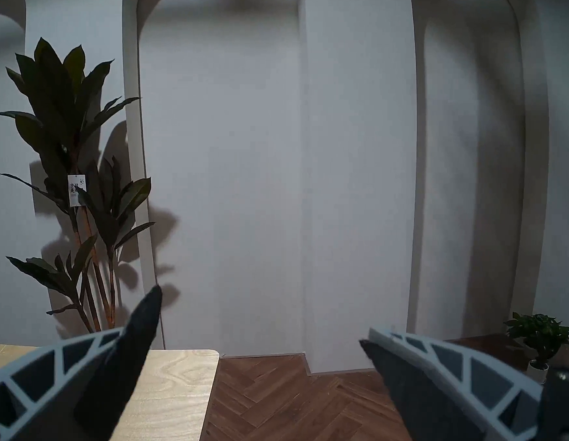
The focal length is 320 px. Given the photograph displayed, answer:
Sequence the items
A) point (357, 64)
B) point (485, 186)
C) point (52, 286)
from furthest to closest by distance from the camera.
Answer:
point (485, 186) → point (357, 64) → point (52, 286)

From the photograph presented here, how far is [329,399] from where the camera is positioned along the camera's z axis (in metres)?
1.361

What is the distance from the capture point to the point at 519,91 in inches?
66.18

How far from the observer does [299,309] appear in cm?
171.3

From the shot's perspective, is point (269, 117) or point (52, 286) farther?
point (269, 117)

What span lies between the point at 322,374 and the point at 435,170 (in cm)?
122.3

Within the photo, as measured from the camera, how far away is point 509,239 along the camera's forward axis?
5.870ft

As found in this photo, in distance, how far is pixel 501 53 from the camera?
1.644m

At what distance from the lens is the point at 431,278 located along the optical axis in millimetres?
1772

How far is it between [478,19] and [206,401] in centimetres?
217.5

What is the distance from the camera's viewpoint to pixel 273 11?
1.499 meters

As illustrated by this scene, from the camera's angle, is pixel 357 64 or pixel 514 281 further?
pixel 514 281

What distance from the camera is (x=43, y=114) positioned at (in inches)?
39.80

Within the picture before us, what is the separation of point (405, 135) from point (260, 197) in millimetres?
739

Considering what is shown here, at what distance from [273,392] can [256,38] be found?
1.701 meters

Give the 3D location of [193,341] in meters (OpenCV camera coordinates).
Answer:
(-0.501, 0.677, 1.688)

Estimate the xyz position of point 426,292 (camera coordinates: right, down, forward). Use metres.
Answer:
(0.814, 0.402, 1.780)

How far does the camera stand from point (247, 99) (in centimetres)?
154.4

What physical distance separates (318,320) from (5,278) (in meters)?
1.743

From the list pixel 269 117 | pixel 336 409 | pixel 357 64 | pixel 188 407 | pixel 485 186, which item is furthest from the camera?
pixel 485 186

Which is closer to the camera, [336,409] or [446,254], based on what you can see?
[336,409]

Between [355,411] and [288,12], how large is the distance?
1868 millimetres

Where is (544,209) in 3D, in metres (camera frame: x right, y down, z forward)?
(1.407, -0.070, 1.593)
